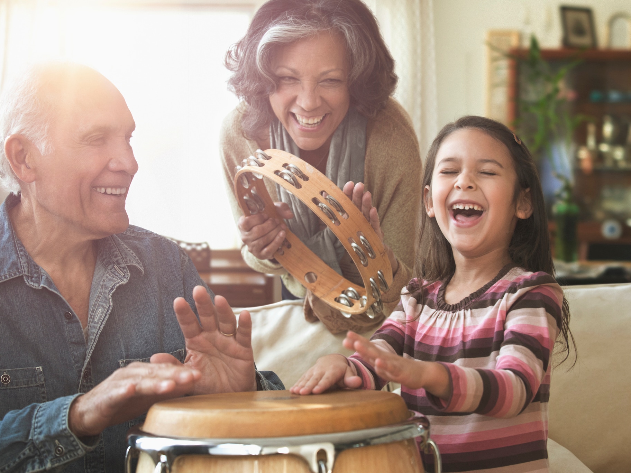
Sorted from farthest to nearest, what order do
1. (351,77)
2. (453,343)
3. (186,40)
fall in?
(186,40) → (351,77) → (453,343)

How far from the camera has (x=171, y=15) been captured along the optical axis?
2.38 m

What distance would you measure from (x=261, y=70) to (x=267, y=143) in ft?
0.55

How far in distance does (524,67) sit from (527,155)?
3.61m

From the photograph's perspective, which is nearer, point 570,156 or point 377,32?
point 377,32

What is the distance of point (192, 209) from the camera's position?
80.1 inches

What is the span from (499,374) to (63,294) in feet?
2.47

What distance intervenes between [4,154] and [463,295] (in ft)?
2.81

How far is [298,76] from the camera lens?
1.27 m

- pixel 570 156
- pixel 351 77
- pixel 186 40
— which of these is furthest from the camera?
pixel 570 156

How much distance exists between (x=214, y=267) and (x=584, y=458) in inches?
49.0

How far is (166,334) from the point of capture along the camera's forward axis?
115 cm

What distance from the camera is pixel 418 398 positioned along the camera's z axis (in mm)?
1082

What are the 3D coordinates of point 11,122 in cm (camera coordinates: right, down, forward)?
(-52, -20, 103)

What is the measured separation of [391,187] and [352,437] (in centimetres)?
81

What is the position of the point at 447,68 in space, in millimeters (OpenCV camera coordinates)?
(814, -1039, 3732)

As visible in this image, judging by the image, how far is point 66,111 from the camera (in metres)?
1.03

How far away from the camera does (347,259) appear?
1.31 meters

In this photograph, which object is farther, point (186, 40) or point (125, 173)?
point (186, 40)

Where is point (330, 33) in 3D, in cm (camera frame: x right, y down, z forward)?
(3, -43, 127)

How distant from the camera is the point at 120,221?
1.07 m

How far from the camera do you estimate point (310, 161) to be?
1.33m

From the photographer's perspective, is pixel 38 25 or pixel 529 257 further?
pixel 38 25
